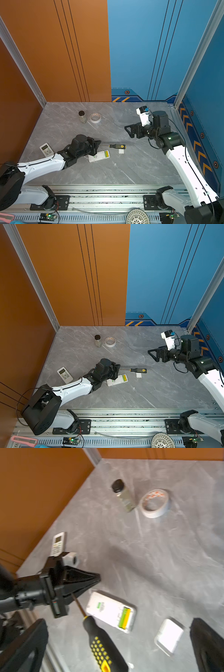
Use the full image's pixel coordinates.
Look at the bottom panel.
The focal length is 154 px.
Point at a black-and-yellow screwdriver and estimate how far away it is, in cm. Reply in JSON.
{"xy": [105, 650], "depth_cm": 18.9}
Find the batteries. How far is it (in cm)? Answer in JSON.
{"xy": [126, 617], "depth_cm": 37.4}
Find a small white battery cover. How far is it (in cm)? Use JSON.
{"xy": [169, 634], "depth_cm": 32.6}
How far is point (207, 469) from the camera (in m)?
0.486
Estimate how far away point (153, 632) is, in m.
0.343
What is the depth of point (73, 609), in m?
0.475
